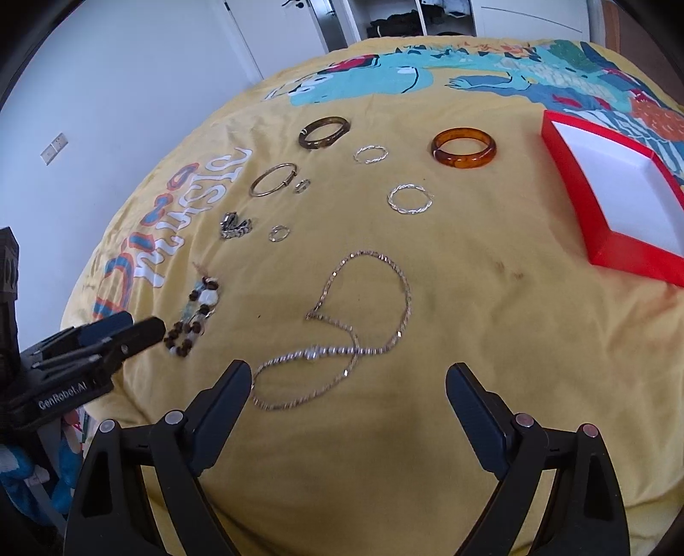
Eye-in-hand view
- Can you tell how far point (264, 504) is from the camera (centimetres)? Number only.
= 11.8
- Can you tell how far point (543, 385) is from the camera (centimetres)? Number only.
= 11.5
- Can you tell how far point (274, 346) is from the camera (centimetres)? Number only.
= 17.5
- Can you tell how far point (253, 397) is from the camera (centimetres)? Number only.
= 15.9
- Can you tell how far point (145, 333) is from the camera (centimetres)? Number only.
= 13.2
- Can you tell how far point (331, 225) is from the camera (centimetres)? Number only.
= 22.5
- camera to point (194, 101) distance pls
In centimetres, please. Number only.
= 129.2
